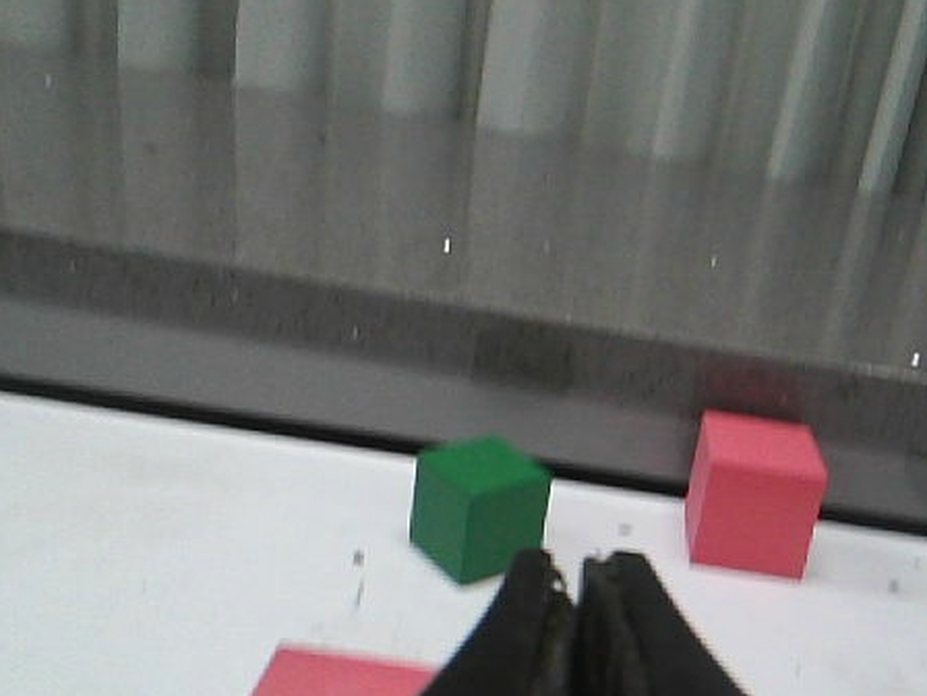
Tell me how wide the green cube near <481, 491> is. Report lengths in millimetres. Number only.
64
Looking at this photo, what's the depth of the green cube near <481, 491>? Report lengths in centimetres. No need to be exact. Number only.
47
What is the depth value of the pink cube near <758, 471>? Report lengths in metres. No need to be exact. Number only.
0.51
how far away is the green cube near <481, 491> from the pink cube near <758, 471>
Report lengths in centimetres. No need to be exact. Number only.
14
